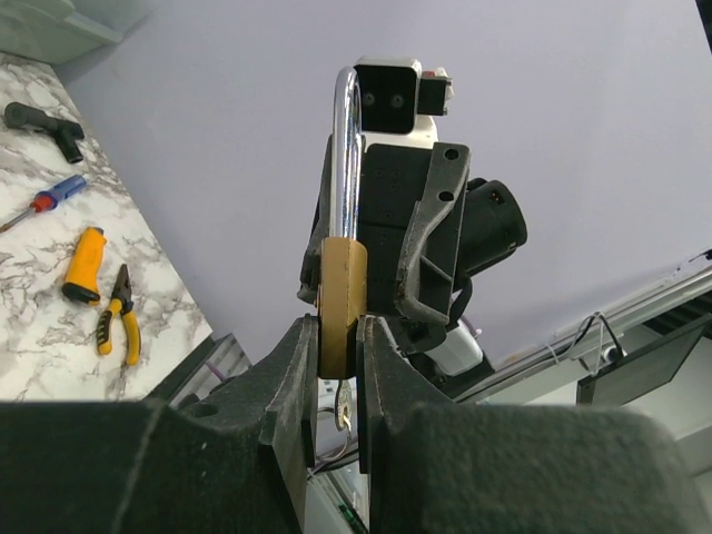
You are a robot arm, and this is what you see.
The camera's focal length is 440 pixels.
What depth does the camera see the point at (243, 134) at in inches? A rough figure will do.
29
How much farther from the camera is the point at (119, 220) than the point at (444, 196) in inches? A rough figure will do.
17
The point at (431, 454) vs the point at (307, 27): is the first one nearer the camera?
yes
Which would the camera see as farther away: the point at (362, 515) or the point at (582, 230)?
point at (362, 515)
